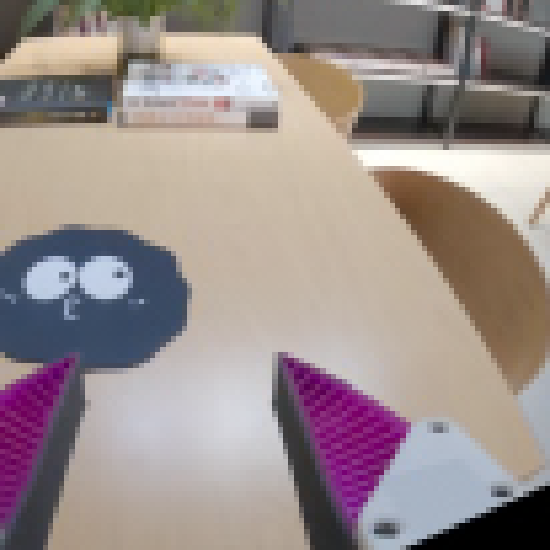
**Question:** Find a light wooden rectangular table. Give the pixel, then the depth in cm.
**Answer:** column 216, row 307, 44.9 cm

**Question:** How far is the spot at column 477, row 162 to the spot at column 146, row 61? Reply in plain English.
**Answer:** Around 229.0 cm.

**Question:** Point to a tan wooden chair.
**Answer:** column 483, row 269

